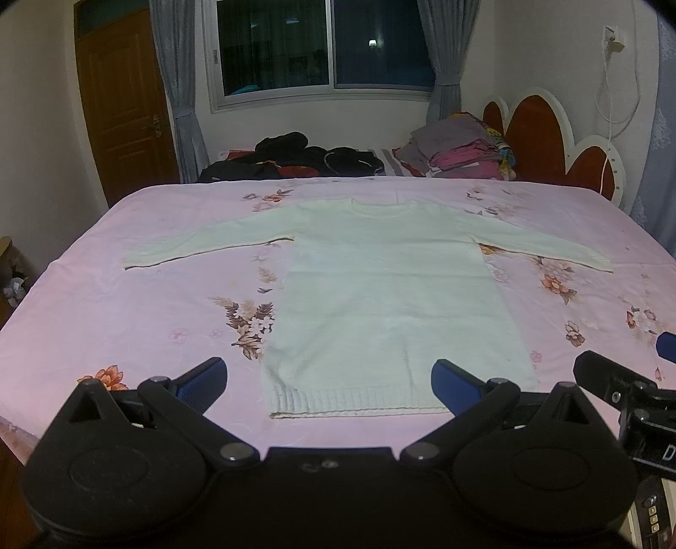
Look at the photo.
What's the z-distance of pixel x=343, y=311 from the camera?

18.3 inches

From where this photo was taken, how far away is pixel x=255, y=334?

16.9 inches

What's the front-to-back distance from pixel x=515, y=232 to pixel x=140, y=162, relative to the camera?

56.2 inches

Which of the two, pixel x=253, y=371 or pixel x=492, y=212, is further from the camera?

pixel x=492, y=212

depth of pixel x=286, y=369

15.1 inches

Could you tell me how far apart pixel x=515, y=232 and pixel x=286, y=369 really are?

24.3 inches

